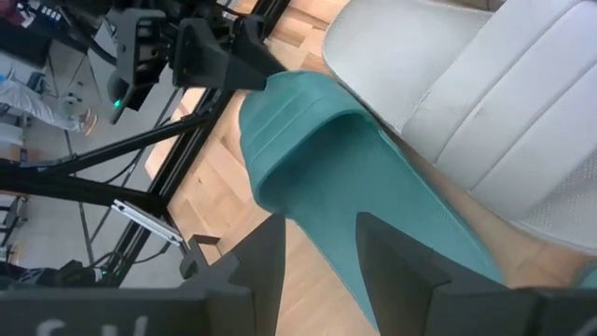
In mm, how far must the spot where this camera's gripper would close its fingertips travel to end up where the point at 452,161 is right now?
95

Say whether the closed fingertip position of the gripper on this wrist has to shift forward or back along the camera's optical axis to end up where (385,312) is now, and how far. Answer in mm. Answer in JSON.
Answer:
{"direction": "back", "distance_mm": 28}

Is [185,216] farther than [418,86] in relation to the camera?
Yes

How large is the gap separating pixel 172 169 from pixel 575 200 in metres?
0.689

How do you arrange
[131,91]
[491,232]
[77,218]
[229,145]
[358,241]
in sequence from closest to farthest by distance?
[358,241] → [491,232] → [131,91] → [229,145] → [77,218]

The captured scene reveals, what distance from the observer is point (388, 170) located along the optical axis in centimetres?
21.1

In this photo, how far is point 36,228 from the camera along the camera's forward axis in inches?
151.80

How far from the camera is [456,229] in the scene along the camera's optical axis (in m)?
0.182

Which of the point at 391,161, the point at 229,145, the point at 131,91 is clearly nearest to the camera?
the point at 391,161

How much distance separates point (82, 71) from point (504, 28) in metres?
5.088

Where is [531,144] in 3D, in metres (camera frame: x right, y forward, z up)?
(0.111, 0.143, 0.012)

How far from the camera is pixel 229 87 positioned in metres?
0.273

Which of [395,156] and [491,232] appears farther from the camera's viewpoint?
[395,156]

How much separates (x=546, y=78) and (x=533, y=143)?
0.030 m

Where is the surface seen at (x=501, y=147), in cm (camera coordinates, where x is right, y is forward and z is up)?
(10.1, 15.0, 1.2)

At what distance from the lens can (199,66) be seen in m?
0.268

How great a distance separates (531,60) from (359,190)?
12.2cm

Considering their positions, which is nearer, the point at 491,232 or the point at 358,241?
the point at 358,241

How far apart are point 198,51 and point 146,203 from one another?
0.496m

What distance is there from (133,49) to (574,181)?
0.286 m

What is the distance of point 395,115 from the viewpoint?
0.695 feet

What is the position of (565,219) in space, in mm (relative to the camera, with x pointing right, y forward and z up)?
(131, 147, -24)

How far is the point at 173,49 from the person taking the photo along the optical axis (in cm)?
25.5

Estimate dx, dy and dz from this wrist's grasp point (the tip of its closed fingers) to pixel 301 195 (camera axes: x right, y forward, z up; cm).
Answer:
(-0.7, 13.2, -0.1)

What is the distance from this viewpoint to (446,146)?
0.164 metres

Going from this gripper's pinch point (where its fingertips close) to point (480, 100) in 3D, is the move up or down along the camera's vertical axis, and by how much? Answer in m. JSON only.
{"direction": "up", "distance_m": 0.054}

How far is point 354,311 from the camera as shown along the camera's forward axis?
0.221 meters
